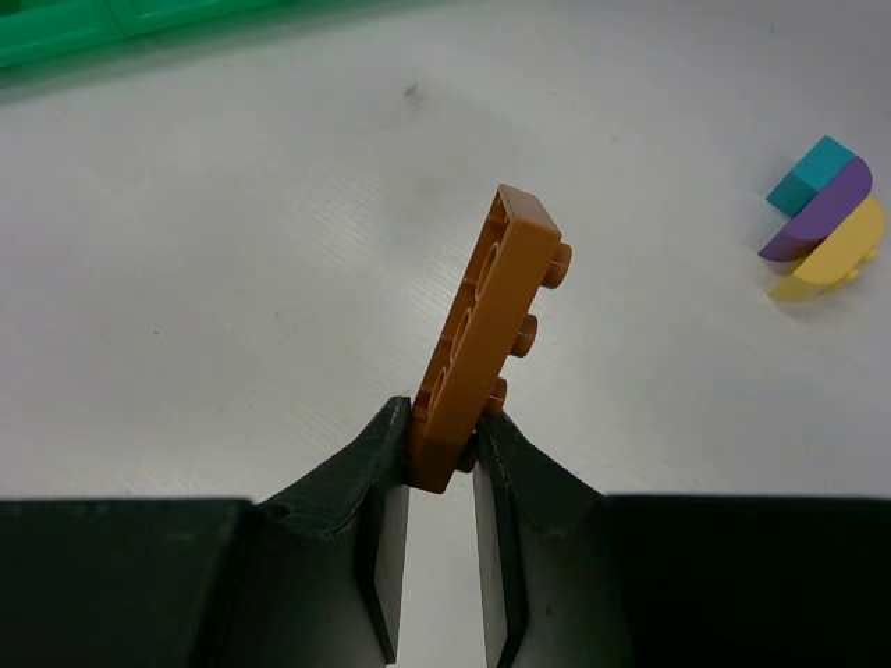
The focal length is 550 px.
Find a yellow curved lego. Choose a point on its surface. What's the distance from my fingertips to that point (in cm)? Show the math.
Where the fingertips would meet: pixel (440, 408), depth ≈ 14.9 cm
Yellow curved lego: pixel (830, 267), depth ≈ 28.2 cm
Ahead = object depth - fingertip depth = 28.2 - 14.9 = 13.3 cm
Right of the fingertips ≈ 20.3 cm
Down from the fingertips ≈ -5.4 cm
Distance = √(ahead² + right² + down²) = √(13.3² + 20.3² + (-5.4)²) = 24.9 cm
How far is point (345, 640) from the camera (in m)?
0.064
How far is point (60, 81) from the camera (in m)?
0.425
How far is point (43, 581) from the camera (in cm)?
3.1
